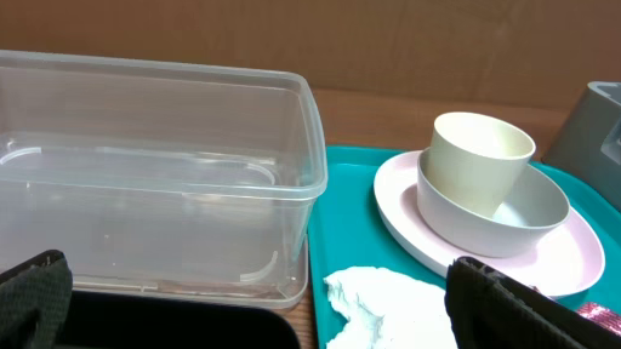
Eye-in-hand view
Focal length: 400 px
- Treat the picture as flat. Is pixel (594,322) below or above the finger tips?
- Below
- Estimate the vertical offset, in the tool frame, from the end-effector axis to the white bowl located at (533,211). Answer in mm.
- Down 139 mm
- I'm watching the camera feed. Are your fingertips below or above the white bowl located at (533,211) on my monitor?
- Below
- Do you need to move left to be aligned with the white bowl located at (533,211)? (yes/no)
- No
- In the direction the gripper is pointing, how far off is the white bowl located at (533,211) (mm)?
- Approximately 205 mm
